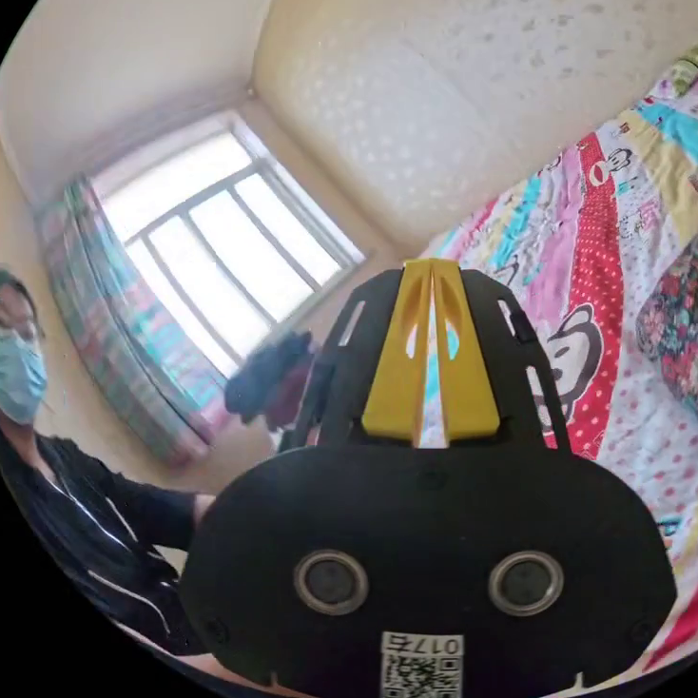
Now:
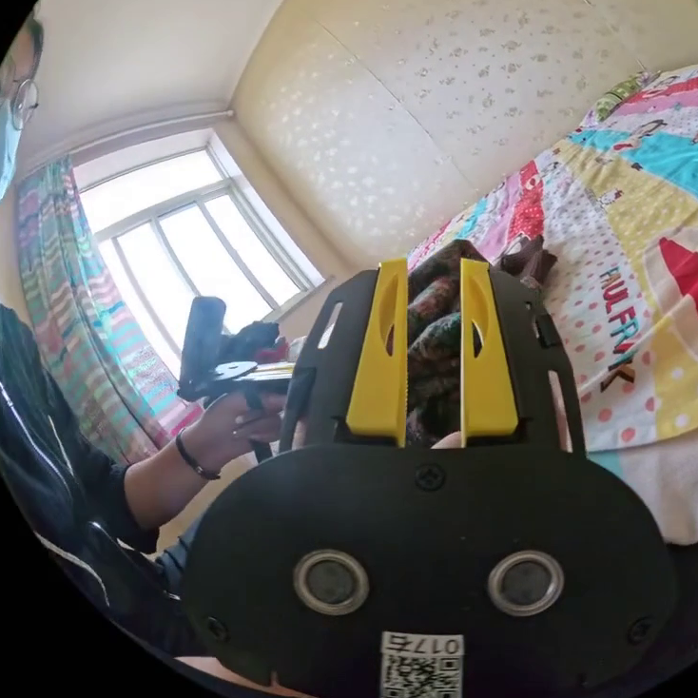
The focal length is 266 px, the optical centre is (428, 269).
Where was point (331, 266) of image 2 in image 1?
[372, 243]
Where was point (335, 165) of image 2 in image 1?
[367, 138]
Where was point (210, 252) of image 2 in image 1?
[247, 239]
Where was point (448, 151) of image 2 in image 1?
[492, 119]
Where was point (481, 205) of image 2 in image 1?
[533, 186]
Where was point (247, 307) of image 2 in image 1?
[288, 290]
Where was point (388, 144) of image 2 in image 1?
[423, 112]
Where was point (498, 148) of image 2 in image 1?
[552, 116]
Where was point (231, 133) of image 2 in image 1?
[254, 112]
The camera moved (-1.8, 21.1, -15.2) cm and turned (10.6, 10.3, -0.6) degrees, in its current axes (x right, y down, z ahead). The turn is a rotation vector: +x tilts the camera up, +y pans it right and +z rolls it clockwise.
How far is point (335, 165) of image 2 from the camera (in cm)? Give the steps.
In image 1: (367, 138)
Lens distortion: too large to triangulate
Estimated depth ≈ 207.8 cm
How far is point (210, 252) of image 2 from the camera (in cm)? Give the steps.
In image 1: (247, 239)
Lens distortion: too large to triangulate
Estimated depth ≈ 181.6 cm
